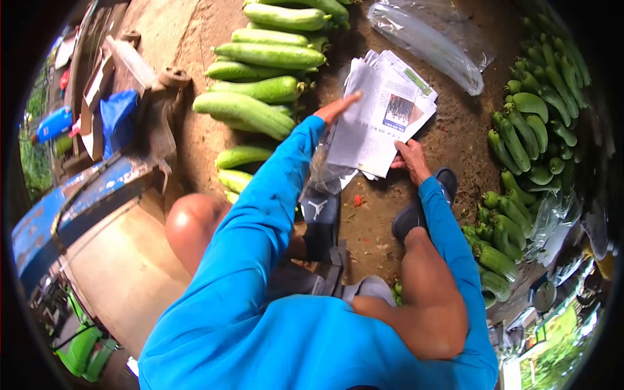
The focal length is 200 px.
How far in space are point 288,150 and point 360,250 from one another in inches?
18.90

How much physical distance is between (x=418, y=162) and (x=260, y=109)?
37.6 centimetres

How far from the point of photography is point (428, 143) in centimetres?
48.3

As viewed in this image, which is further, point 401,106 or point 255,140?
point 255,140

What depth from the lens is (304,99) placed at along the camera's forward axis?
1.571 ft

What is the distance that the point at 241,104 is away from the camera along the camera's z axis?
37.7cm

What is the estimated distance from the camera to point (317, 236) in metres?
0.576

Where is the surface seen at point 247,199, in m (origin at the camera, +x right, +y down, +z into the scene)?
(-0.100, -0.006, 0.276)

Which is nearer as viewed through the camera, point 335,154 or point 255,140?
point 335,154

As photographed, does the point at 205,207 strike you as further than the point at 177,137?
No

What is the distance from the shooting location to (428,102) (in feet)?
1.382

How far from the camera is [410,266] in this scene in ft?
1.014

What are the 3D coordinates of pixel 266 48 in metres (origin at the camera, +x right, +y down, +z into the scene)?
(-0.109, -0.343, 0.332)

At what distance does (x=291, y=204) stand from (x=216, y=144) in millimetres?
447

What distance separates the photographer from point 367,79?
417 mm

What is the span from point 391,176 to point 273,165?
1.225 feet

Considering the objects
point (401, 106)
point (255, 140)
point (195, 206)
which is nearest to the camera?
point (195, 206)

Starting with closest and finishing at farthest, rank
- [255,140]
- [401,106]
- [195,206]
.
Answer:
[195,206] → [401,106] → [255,140]

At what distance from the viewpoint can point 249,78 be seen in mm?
421

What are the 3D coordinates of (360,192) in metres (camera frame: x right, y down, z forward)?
(0.132, -0.034, 0.588)

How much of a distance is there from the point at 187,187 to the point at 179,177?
0.063m

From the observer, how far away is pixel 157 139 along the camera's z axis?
476mm

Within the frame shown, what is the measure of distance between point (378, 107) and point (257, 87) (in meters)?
0.313
